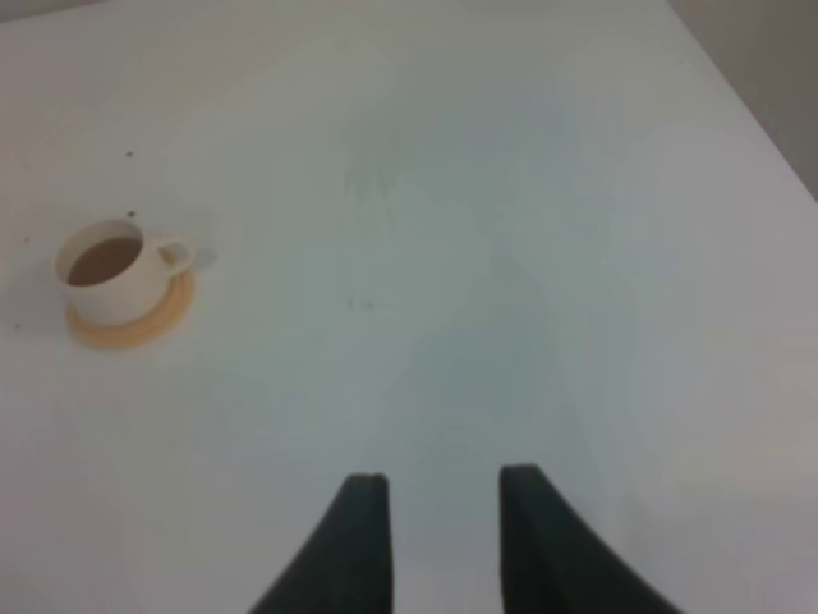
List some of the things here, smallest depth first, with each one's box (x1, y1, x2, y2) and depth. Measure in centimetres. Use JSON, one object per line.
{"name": "white coffee cup", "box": [54, 220, 194, 326], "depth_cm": 45.3}
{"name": "round wooden coaster", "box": [66, 270, 194, 349], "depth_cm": 48.0}

